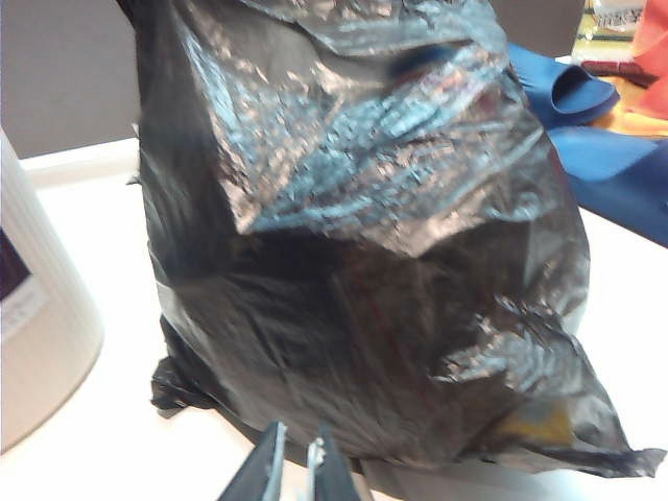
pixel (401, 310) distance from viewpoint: 188 millimetres
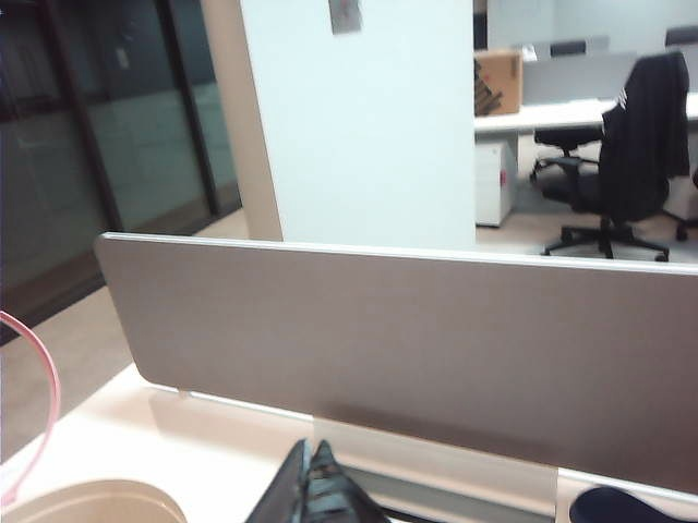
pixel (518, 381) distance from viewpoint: 658 millimetres
